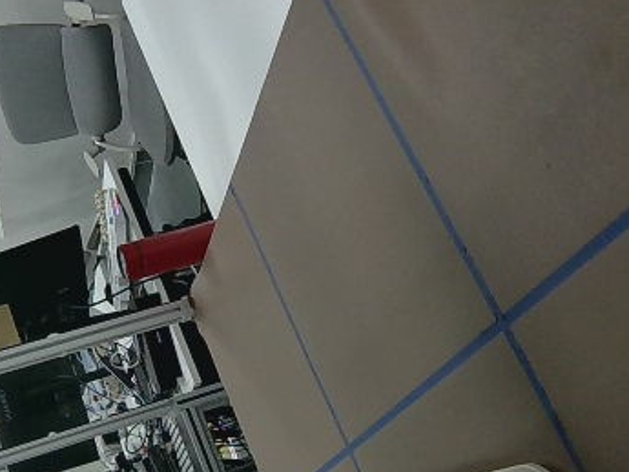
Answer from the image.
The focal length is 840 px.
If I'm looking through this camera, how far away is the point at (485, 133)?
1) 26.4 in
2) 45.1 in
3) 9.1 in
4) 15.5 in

1)

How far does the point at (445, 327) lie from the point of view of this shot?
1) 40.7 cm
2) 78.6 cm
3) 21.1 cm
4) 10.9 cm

2)

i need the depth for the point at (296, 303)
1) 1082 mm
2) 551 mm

1)

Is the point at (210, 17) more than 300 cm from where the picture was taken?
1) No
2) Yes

1)

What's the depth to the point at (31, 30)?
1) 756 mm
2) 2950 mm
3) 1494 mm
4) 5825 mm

2)

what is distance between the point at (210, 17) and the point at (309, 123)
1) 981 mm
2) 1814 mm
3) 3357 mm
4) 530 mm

4)

